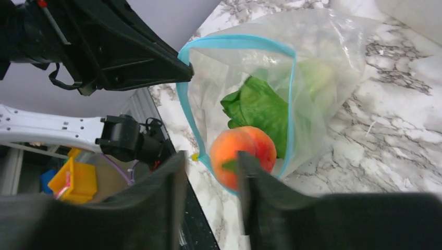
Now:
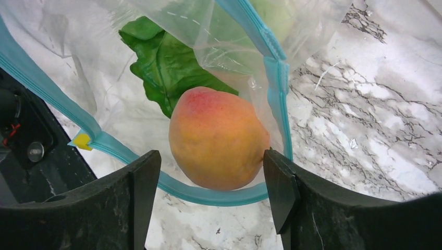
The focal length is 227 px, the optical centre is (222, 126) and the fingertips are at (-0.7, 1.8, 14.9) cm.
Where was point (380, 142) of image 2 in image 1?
[437, 183]
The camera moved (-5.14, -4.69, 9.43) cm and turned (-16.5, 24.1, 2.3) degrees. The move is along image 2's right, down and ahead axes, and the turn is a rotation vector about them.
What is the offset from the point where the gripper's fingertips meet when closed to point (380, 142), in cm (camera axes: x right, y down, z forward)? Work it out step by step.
Same point in image 1: (437, 183)
Lens distortion: small
With the camera's turn undone = (437, 183) rotated by (16.5, -24.1, -2.3) degrees = (300, 106)
Shift in x = 300 − 380 = -80 px
Pixels from centre = 300 − 222 = 78 px
Depth = (focal length × move right − pixels from centre × move ahead) ÷ shift = (227 × (-5.14) − 78 × 9.43) ÷ (-80) = (-1166.78 − 735.54) ÷ (-80) = -1902.32 ÷ (-80) = 23.8 cm
Right of the camera ≈ 16.7 cm
Down from the camera ≈ 1.8 cm
Offset = (right, down, depth) − fingertips = (16.7, 1.8, 23.8) − (-0.7, 1.8, 14.9) = (17.4, 0.0, 8.9) cm
Between the fingers? no
